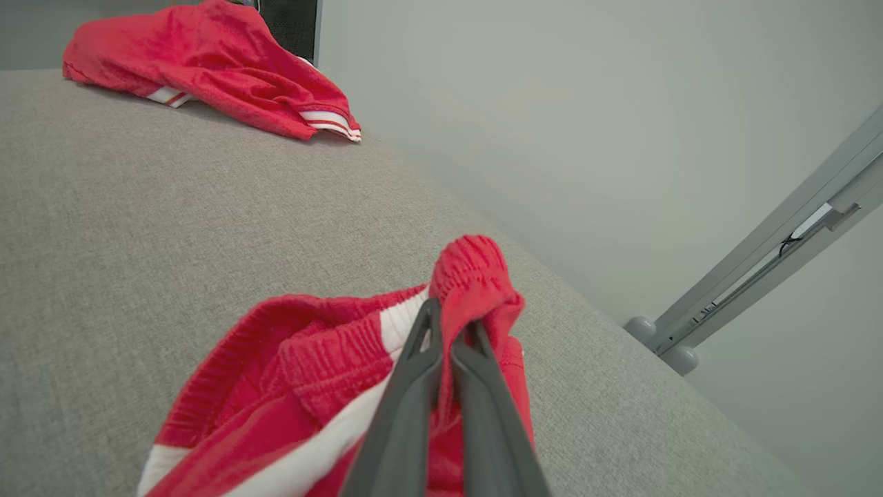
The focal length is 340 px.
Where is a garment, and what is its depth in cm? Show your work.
Position in the image: (274, 92)
Edge pixels: (84, 24), (340, 90)
Size in pixels = sqrt((340 - 84)^2 + (90 - 24)^2) = 264 px
Real size ≈ 23.5 cm
Distance = focal length * real size / size in pixels = 340 * 23.5 / 264 = 30.3 cm
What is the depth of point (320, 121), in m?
0.33
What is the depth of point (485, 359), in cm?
7.7
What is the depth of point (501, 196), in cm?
64.3
